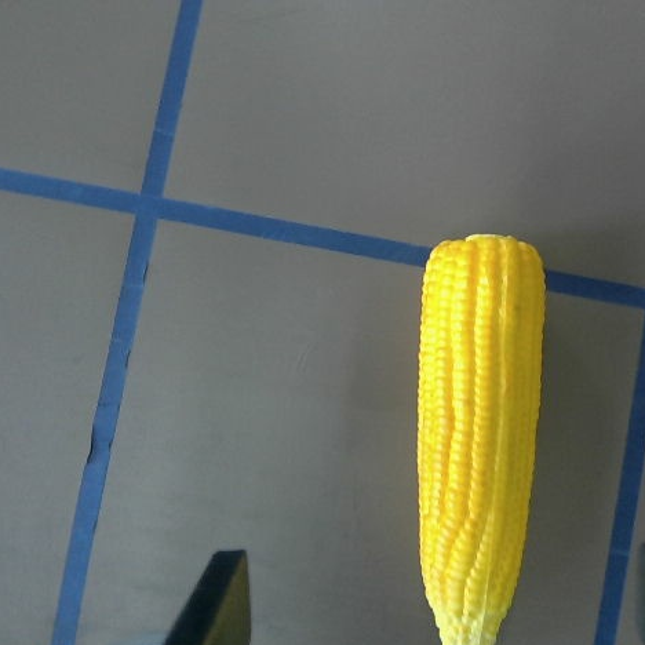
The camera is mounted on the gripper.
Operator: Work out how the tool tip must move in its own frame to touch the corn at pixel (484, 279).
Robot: right by 0.025 metres, up by 0.069 metres, forward by 0.096 metres
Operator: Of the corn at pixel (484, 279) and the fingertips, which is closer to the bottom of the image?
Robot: the fingertips
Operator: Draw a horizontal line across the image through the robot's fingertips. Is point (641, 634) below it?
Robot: yes
